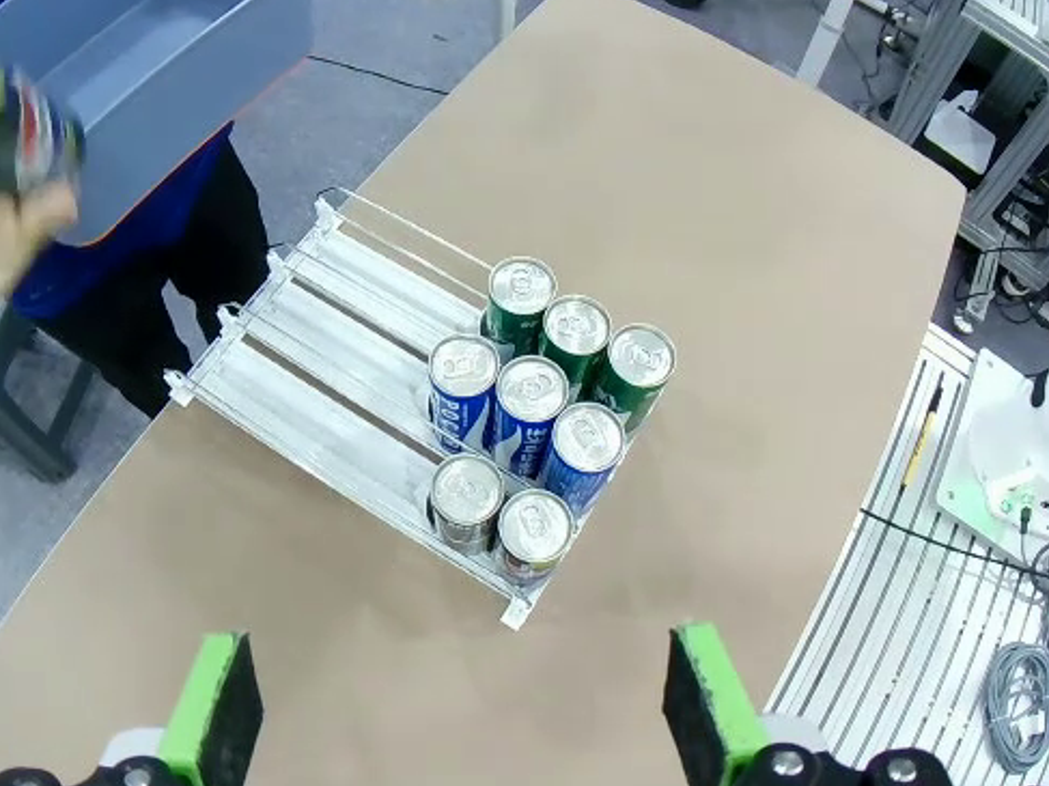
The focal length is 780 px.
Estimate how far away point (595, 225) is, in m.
0.77
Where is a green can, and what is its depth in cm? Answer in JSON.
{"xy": [640, 362], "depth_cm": 55.6}
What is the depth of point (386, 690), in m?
0.60
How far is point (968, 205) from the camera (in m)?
1.67
